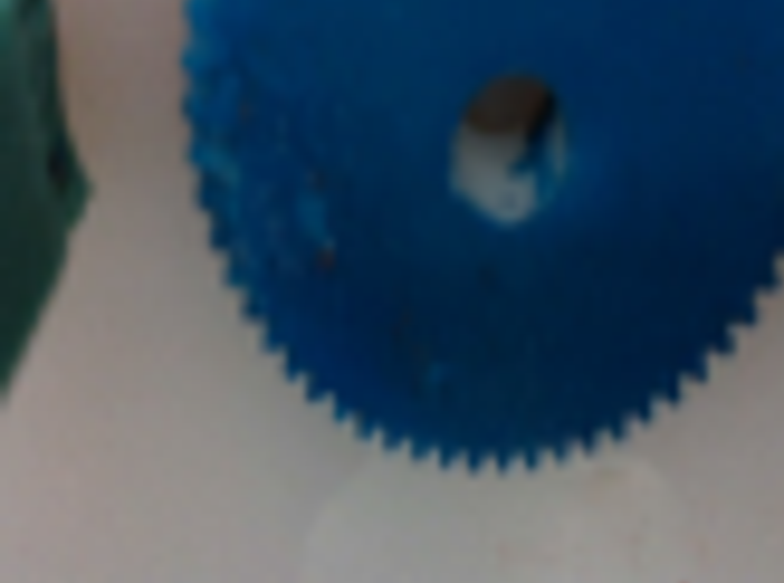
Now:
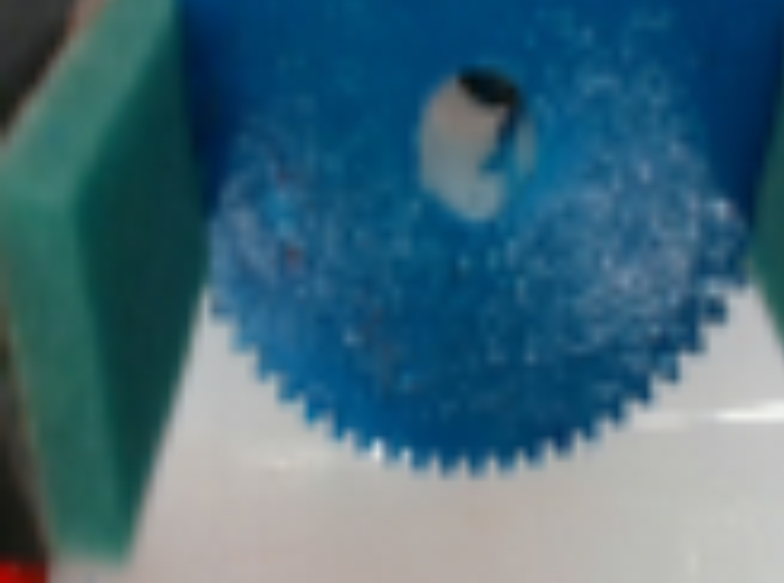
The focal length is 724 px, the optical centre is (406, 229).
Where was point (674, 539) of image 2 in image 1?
out of view
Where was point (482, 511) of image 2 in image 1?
out of view
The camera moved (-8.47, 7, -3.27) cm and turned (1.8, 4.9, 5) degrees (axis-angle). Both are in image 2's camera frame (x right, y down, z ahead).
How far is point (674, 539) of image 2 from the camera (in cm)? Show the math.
Match in image 1: out of view, so can't triangulate
Depth ≈ 28.7 cm
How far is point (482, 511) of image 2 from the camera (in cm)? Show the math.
Match in image 1: out of view, so can't triangulate
Depth ≈ 28.2 cm
